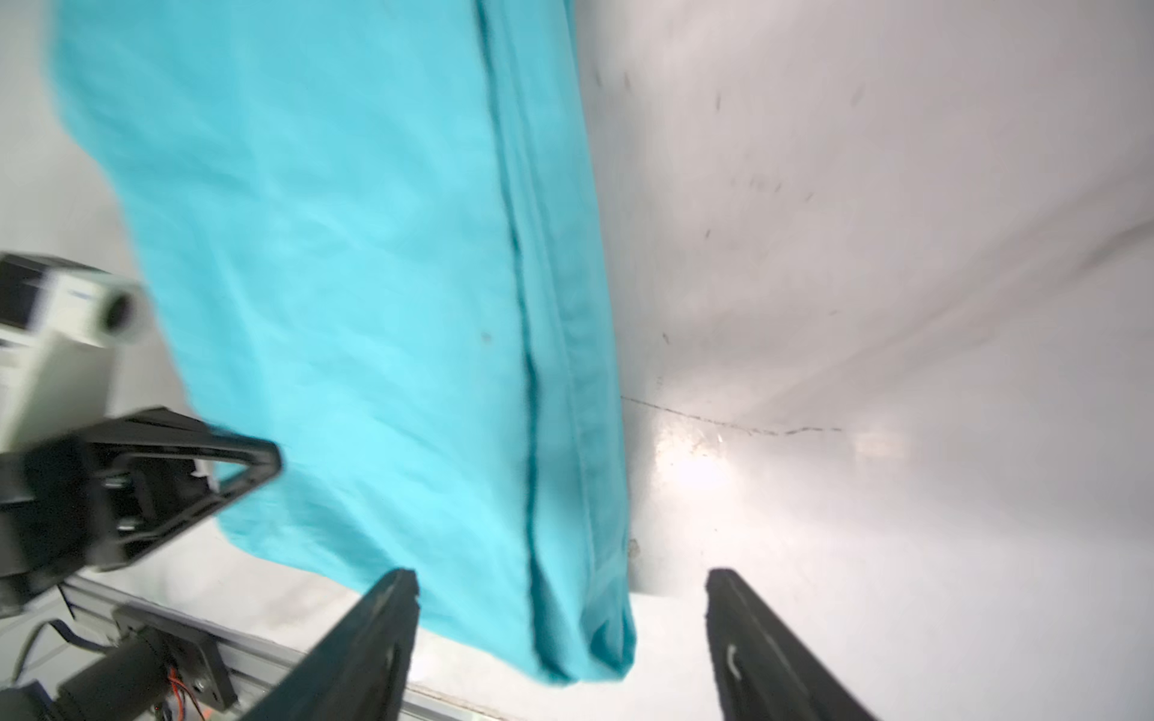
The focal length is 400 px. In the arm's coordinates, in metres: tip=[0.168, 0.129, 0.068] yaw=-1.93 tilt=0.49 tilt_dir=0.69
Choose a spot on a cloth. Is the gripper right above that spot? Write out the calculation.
Cloth: at (342, 154)
Spot straight below the gripper: (633, 477)
Error right in the image ≈ -0.081 m
Error up in the image ≈ 0.099 m
Image right, in the arm's axes = (cos(yaw), sin(yaw)) = (cos(-1.93), sin(-1.93)) = (-0.352, -0.936)
Image up, in the arm's axes = (-sin(yaw), cos(yaw)) = (0.936, -0.352)
Move = error right × image right + error up × image up = -0.081 × (-0.352, -0.936) + 0.099 × (0.936, -0.352) = (0.121, 0.041) m
Target = tip + move = (0.168, 0.129) + (0.121, 0.041) = (0.289, 0.170) m
Distance to move = √(0.121² + 0.041²) = 0.128 m
Lined up (within 0.02 m)? 0.128 ≥ 0.02, so no
